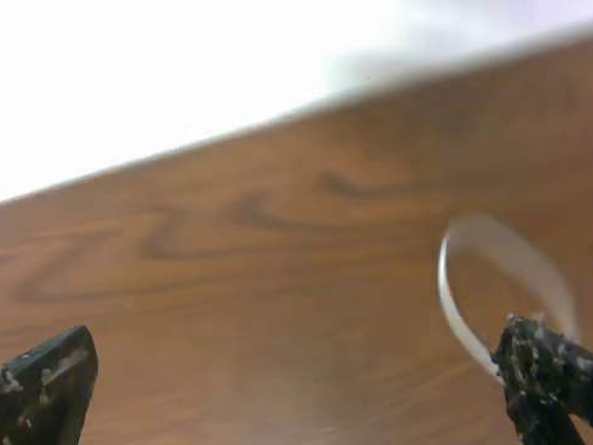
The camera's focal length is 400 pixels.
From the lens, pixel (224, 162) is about 36 centimetres away.
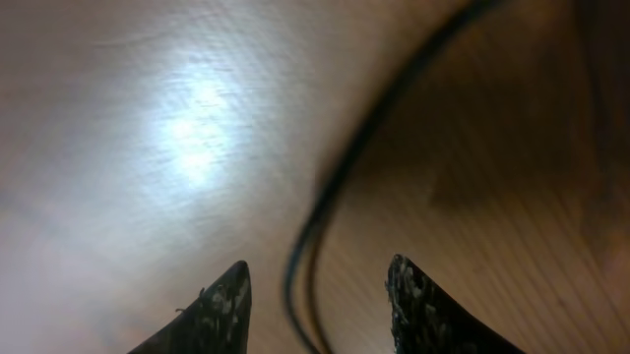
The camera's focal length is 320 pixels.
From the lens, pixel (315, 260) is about 13 centimetres away.
